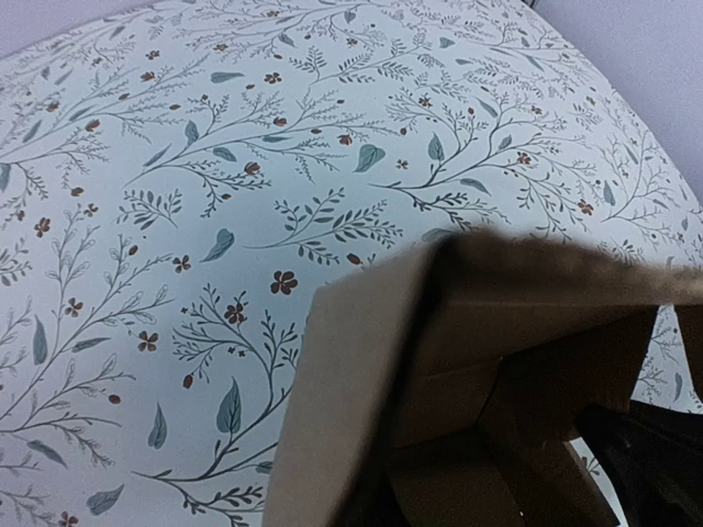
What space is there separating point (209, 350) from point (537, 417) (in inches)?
6.98

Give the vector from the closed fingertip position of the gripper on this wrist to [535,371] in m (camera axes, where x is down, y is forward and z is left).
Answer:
(-0.006, 0.045, -0.077)

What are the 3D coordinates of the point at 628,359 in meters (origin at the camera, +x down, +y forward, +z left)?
(0.032, 0.094, -0.090)

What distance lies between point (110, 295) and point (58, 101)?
0.238m

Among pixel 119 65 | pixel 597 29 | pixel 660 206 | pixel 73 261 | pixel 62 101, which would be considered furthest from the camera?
pixel 597 29

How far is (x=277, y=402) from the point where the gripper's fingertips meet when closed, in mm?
117

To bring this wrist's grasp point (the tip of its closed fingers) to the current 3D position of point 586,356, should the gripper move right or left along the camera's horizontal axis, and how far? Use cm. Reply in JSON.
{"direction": "right", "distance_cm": 8.4}

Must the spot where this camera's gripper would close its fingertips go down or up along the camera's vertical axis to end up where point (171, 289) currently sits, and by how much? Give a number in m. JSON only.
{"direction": "up", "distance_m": 0.033}

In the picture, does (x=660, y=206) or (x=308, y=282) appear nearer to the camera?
(x=308, y=282)

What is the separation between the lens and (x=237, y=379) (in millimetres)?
201

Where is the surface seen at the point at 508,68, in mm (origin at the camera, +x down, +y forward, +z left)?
(-228, 382, -191)

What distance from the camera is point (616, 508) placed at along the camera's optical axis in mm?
184

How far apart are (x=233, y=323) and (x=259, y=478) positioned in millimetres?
92

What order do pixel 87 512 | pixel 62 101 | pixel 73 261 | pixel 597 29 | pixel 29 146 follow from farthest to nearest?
pixel 597 29, pixel 62 101, pixel 29 146, pixel 73 261, pixel 87 512

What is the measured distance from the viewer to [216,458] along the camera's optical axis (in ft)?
0.590

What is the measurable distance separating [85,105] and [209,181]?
176 millimetres

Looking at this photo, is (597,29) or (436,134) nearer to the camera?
(436,134)

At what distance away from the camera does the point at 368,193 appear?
26.9 centimetres

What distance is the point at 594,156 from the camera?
1.111 feet

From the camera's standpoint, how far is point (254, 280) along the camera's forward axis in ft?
0.750

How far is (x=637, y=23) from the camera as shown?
1.258 feet

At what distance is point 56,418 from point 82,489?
0.047 meters

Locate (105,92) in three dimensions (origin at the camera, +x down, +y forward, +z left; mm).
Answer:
(-160, 286, 235)

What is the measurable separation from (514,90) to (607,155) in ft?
0.431

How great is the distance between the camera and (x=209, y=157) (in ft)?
0.869

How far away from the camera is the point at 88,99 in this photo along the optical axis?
0.921 ft

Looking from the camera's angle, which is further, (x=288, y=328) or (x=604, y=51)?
(x=604, y=51)
